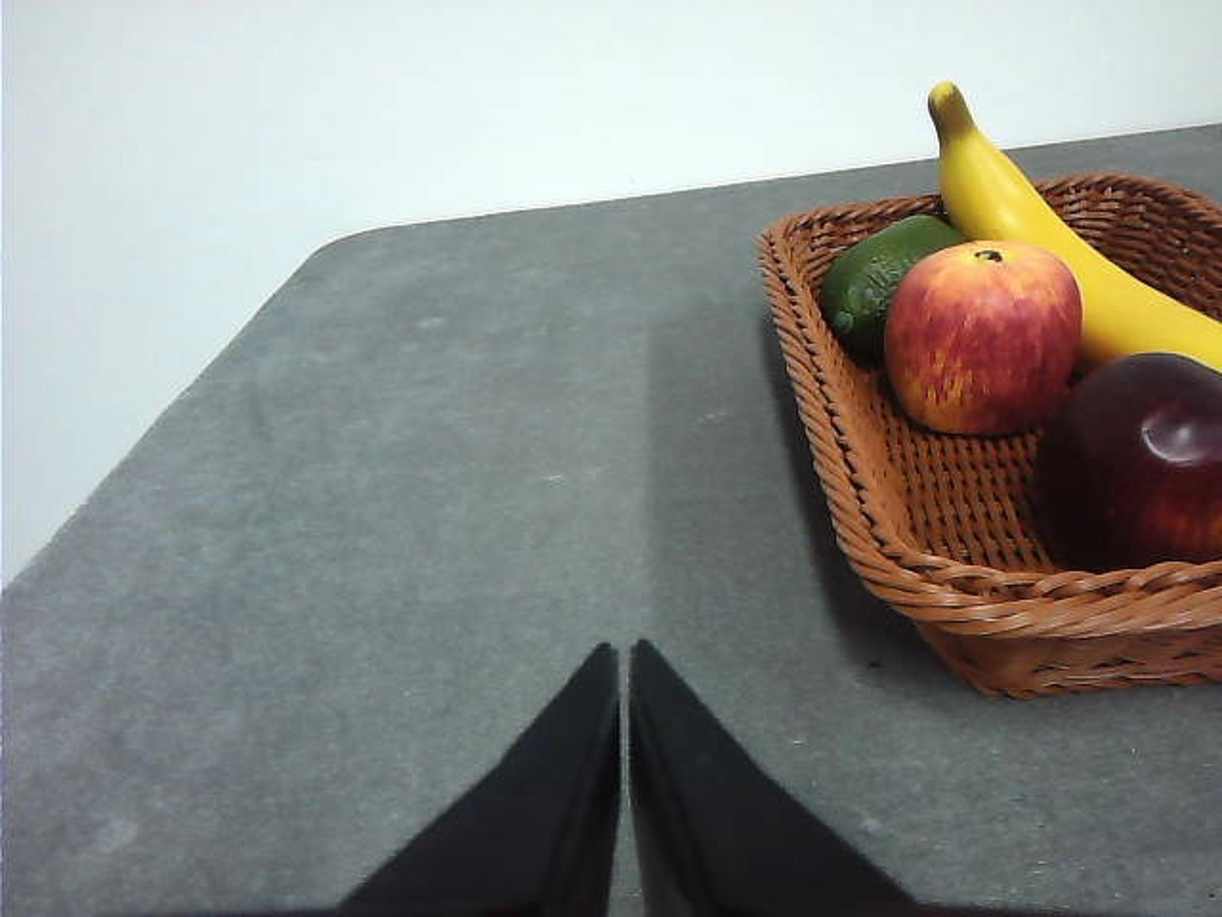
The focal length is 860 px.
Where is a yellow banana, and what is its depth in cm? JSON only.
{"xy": [990, 199], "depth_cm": 38.2}
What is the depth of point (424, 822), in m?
0.241
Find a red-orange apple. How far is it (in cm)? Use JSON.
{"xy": [982, 335], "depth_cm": 30.7}
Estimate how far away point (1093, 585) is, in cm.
19.9
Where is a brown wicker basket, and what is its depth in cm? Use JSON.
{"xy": [930, 511], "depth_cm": 30.7}
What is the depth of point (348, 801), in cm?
24.9
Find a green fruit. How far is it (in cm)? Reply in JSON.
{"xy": [863, 277], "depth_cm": 37.7}
